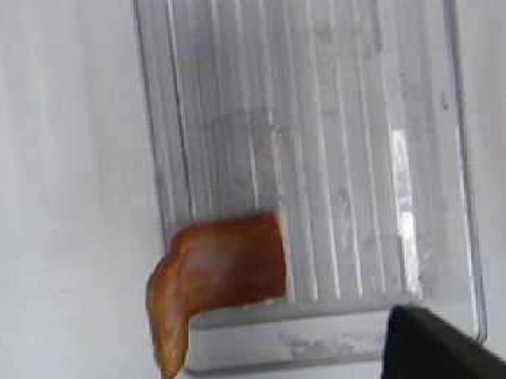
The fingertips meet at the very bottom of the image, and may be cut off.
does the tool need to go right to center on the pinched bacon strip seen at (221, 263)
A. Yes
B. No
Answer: A. Yes
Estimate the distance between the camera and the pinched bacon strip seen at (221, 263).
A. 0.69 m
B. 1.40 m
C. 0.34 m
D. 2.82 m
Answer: C. 0.34 m
